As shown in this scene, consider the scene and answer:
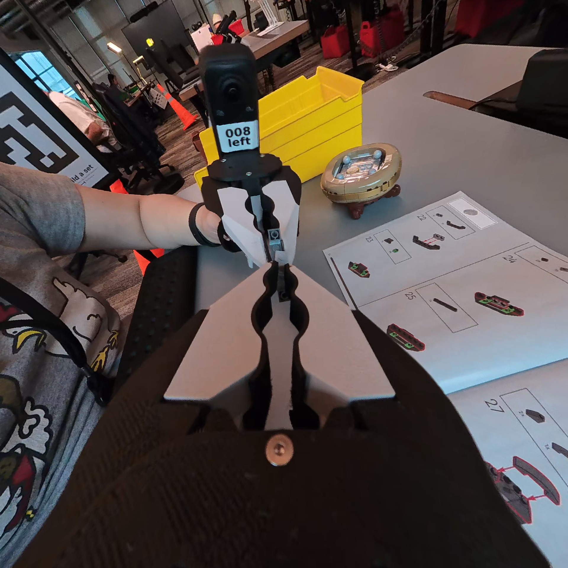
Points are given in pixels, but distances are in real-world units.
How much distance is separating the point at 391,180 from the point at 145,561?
331 mm

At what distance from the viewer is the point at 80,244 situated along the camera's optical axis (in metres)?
0.377

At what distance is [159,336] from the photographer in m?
0.299

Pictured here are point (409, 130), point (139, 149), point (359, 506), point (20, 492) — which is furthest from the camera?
point (139, 149)

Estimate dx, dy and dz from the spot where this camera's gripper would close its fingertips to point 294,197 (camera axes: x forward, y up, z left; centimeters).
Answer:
(5.0, 6.1, -1.1)

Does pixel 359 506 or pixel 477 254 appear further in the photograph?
pixel 477 254

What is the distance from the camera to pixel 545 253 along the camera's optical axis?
20.7 centimetres

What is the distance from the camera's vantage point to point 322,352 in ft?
0.253

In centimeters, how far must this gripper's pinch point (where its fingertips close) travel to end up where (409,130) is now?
41.6

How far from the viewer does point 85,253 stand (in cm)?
230.0

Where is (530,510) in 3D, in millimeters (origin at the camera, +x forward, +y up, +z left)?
(132, -126, -137)

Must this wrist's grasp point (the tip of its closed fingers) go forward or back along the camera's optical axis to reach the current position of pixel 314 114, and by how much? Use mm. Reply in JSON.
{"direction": "forward", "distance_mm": 194}

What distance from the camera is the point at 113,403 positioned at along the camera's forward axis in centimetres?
6.3

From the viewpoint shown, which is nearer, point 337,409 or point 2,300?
point 337,409

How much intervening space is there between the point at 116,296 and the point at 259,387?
7.096ft

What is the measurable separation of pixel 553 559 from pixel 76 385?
39.7cm

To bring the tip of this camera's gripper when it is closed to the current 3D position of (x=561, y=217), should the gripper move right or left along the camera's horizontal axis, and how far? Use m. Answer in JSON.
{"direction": "right", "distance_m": 0.262}

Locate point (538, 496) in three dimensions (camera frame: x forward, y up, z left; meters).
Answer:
(0.134, -0.119, -0.143)

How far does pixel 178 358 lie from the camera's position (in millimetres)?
75

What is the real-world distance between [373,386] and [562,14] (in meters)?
2.553

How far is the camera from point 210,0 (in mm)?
4924

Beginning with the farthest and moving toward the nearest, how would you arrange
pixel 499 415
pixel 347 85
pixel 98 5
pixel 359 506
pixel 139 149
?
1. pixel 98 5
2. pixel 139 149
3. pixel 347 85
4. pixel 499 415
5. pixel 359 506

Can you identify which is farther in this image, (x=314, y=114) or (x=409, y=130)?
(x=409, y=130)

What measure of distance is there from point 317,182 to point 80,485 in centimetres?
43.9

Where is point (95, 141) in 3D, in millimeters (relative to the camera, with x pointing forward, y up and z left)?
(2380, 1420, 1880)

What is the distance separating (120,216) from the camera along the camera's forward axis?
387 mm

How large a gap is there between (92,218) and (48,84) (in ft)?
24.975
